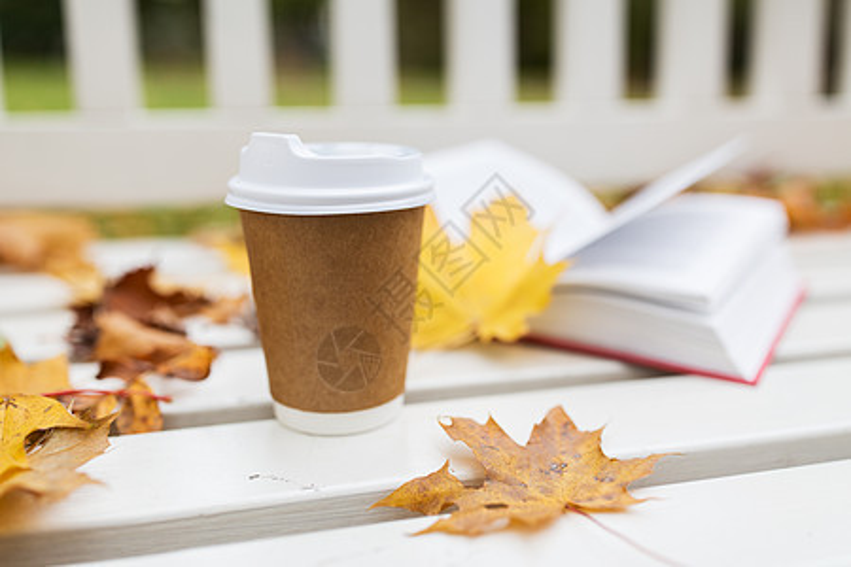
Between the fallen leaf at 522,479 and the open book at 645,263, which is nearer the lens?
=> fallen leaf
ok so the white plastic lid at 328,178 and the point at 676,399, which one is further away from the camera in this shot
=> point at 676,399
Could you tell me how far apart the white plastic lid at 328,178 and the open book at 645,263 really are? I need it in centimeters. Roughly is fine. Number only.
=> 23
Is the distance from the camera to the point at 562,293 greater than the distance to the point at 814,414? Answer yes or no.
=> Yes.
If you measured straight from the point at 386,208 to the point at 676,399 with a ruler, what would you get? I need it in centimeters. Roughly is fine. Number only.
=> 18
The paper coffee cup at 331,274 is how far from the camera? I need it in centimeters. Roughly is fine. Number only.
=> 55
